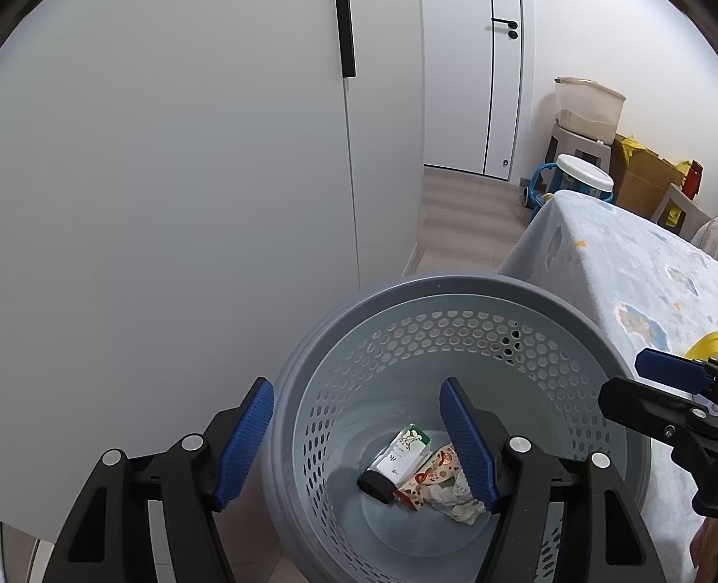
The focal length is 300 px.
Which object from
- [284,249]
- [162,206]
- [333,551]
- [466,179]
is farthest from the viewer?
[466,179]

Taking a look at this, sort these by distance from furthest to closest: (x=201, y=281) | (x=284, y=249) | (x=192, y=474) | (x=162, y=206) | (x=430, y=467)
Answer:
(x=430, y=467) > (x=284, y=249) > (x=201, y=281) > (x=162, y=206) > (x=192, y=474)

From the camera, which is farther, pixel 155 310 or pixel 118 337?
pixel 155 310

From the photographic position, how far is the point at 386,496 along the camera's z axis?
294mm

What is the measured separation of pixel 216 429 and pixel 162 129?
6.60 inches

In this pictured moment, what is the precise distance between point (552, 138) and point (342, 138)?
1.408 meters

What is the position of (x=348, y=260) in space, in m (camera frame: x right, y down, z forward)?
(-0.016, -0.047, 0.456)

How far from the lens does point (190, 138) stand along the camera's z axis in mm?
153

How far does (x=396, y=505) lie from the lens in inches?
12.05

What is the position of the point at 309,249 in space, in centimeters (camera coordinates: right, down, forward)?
(-5.6, -4.9, 33.9)

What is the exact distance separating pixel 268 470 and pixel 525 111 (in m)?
1.831

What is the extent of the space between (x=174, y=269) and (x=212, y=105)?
11.7 centimetres

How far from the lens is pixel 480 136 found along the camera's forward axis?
1.458m

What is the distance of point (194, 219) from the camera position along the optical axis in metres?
0.178

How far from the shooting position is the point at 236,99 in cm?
17.6

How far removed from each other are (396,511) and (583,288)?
0.356 meters

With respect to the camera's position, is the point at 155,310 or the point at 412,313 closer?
the point at 155,310

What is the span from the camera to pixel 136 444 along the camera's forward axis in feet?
0.476

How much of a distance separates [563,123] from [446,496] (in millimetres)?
1544

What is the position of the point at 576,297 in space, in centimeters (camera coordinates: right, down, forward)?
(25.7, 0.1, 28.3)

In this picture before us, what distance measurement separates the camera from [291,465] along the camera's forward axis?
146 mm

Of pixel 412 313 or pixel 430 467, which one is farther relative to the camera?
pixel 430 467

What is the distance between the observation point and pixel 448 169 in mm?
1705
